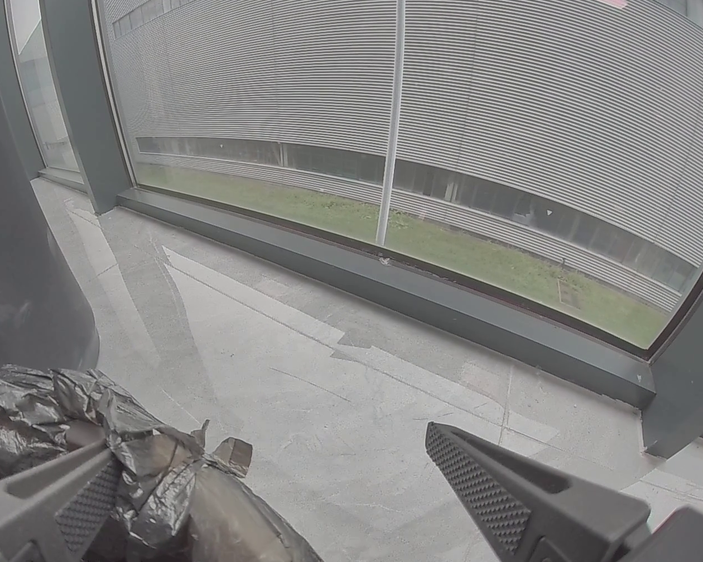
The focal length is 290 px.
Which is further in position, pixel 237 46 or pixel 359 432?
pixel 237 46

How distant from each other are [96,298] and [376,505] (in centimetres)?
59.6

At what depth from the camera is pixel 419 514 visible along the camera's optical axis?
258 millimetres

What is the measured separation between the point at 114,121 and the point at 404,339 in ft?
3.300

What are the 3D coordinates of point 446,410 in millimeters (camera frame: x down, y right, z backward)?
(165, 128, -360)

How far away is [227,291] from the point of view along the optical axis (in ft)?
1.593

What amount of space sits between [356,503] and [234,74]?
691mm

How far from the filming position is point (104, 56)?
1.653 feet

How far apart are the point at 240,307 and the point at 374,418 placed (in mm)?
279

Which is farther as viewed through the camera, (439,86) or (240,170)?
(240,170)

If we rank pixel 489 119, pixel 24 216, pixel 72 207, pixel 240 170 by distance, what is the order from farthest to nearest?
pixel 72 207
pixel 240 170
pixel 489 119
pixel 24 216

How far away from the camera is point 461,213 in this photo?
1.452ft

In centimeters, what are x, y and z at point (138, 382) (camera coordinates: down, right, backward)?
(14.6, -29.3, -32.0)

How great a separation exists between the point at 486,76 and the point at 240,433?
54.3cm

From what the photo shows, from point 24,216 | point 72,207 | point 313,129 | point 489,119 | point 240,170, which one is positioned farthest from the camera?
point 72,207

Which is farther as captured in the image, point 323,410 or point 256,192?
point 256,192

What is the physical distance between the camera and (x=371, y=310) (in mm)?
488

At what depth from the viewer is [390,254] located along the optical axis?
0.529m

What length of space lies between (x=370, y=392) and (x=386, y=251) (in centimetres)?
26.1

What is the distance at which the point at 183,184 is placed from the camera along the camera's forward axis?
26.24 inches

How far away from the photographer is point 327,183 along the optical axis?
510 millimetres

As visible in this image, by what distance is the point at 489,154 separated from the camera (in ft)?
1.236

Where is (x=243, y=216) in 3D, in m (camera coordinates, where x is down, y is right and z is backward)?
(-0.150, -0.243, -0.620)
